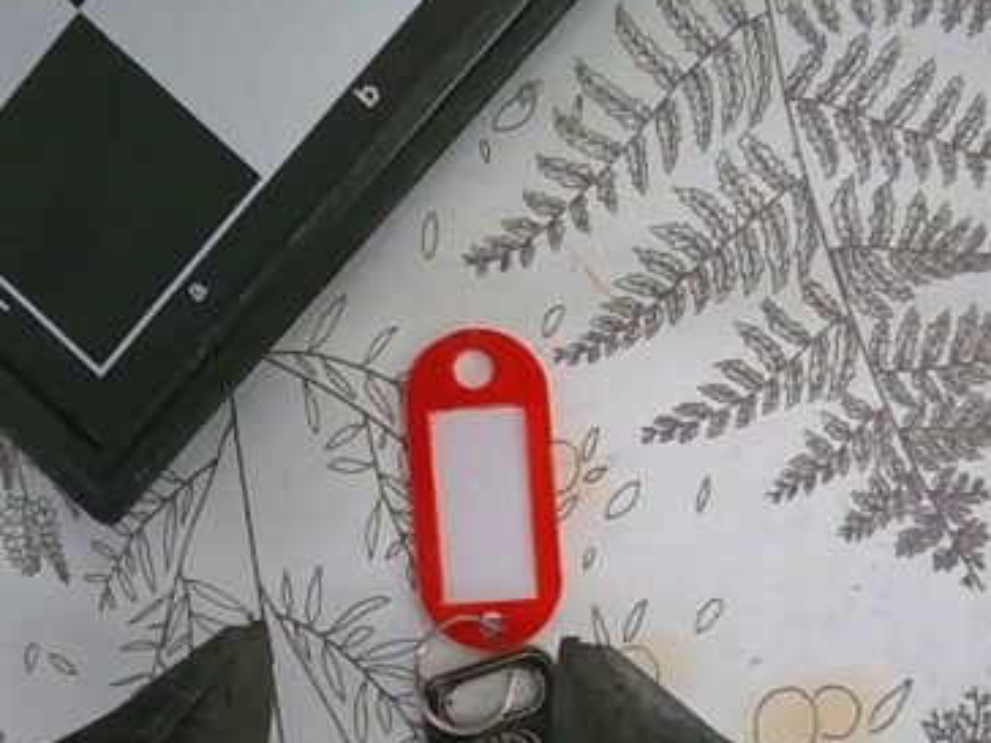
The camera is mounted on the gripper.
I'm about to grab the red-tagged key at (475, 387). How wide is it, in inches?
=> Approximately 0.8 inches.
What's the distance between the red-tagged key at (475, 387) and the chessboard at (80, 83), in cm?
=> Approximately 7.1 centimeters.
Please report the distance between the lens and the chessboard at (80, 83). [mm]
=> Approximately 162 millimeters.
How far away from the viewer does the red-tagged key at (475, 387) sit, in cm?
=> Approximately 17.9 centimeters.
